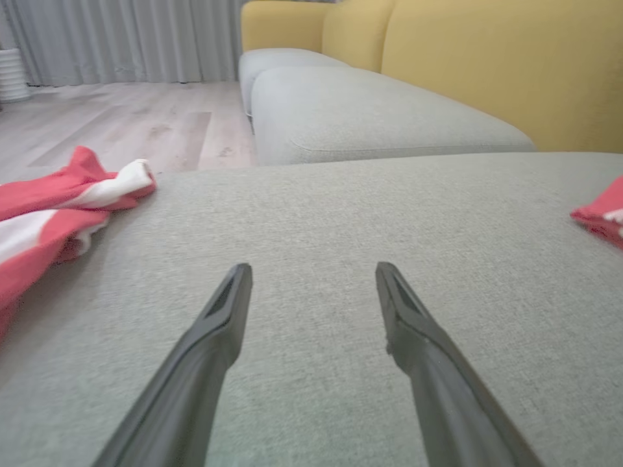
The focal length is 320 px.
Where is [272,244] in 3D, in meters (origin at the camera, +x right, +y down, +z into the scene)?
(-0.028, 0.008, 0.232)

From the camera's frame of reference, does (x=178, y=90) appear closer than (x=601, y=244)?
No

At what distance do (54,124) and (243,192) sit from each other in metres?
2.254

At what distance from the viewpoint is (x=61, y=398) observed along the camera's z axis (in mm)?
137

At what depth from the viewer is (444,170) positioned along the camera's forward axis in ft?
1.202

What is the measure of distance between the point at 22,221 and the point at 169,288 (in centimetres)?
9.7

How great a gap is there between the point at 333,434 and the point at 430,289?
0.106 metres

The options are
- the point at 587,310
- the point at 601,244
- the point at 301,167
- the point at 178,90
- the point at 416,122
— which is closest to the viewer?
the point at 587,310

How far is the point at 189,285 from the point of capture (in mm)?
196

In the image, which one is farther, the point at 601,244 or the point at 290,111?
the point at 290,111

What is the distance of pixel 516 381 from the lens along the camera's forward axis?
0.149 m

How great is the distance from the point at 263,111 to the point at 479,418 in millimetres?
1040

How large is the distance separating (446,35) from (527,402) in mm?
1207

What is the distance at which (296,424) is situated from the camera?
0.132 meters

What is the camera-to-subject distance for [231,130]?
1.823 m

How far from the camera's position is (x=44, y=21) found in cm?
274.6

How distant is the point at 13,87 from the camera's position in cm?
233.2

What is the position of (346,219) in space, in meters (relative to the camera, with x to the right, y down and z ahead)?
(0.029, -0.011, 0.263)

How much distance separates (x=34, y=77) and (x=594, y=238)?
13.714 feet

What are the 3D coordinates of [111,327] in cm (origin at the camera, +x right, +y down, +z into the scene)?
(-10.9, 5.1, 16.9)

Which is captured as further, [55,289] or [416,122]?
[416,122]

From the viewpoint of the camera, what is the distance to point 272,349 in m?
0.160

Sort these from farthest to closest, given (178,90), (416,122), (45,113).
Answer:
1. (178,90)
2. (45,113)
3. (416,122)
